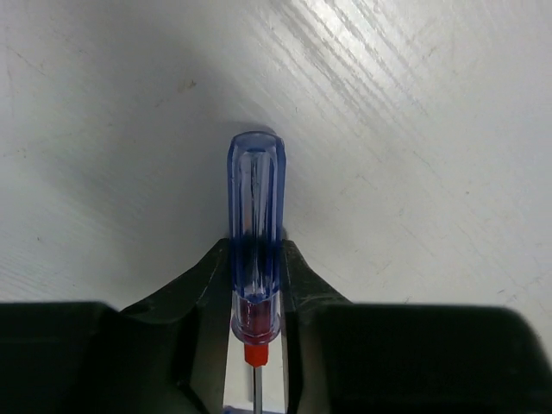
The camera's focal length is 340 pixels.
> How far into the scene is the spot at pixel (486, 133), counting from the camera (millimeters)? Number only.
133
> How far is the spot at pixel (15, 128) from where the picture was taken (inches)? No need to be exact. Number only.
4
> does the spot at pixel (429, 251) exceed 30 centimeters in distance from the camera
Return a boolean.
False
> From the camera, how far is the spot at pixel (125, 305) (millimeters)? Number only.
164
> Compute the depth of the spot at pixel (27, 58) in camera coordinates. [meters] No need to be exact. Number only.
0.10
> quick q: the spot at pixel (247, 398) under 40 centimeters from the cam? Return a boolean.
True
